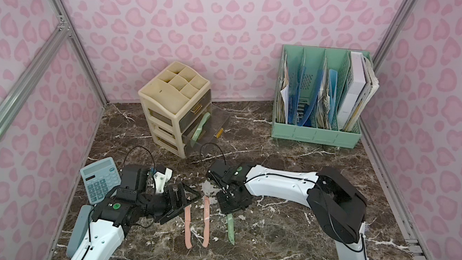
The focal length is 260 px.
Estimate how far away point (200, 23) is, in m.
0.99
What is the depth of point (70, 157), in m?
1.02
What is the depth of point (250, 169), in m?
0.67
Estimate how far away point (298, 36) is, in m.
1.03
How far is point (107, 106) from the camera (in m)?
1.26
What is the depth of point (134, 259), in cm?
80.7
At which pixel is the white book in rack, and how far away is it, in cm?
(362, 82), 92.5 cm
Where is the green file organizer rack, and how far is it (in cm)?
(320, 92), 95.2 cm
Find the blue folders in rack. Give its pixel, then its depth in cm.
(296, 83), 98.6 cm
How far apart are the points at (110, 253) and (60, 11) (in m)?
0.82
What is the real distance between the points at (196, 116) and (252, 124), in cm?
29.9
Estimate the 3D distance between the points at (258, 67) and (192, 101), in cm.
40.1
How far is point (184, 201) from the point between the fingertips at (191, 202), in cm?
10.5
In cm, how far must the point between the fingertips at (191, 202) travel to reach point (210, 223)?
15.4
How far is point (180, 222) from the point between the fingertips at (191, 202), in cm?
15.4
